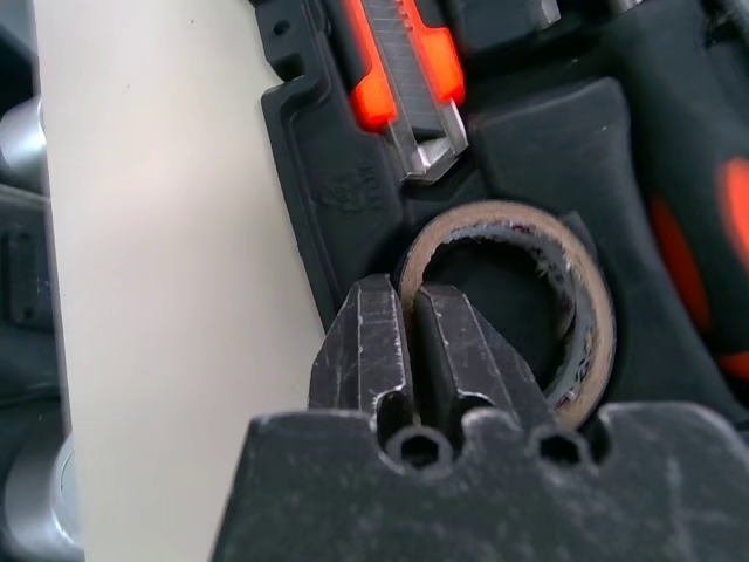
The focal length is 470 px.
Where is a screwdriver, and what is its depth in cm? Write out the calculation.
Pixel: (396, 47)
Edge pixels: (351, 98), (462, 70)
Span in pixels = √((462 - 351)² + (98 - 70)²) = 114 px
Actual span ≈ 3.0 cm
Depth = focal length × actual span / span in pixels = 470 × 3.0 / 114 = 12.4 cm
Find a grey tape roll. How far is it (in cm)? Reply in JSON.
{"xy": [574, 392], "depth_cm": 9.0}
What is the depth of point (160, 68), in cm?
16.2
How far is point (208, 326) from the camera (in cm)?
13.7
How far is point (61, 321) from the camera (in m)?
0.146
